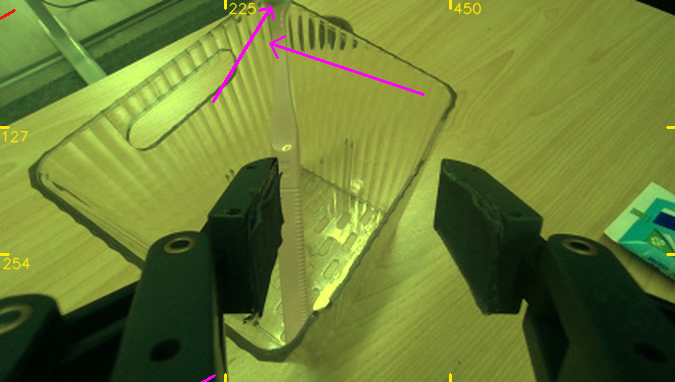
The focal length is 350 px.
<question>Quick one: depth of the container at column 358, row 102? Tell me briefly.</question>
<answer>It's 157 mm away.</answer>
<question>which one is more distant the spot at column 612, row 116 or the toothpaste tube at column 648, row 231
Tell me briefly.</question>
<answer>The spot at column 612, row 116 is deeper.</answer>
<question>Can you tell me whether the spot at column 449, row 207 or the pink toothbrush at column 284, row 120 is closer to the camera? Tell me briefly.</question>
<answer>the spot at column 449, row 207</answer>
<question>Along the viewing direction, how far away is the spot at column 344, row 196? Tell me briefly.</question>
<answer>The depth is 223 mm.</answer>
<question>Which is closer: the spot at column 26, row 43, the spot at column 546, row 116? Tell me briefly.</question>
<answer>Going with the spot at column 546, row 116.</answer>
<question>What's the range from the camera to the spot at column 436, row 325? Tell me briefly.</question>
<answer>183 mm, roughly.</answer>
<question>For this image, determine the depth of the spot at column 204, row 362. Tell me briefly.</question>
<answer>Its depth is about 47 mm.</answer>
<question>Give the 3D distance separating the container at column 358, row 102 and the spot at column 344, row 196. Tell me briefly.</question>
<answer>Somewhere around 79 mm.</answer>
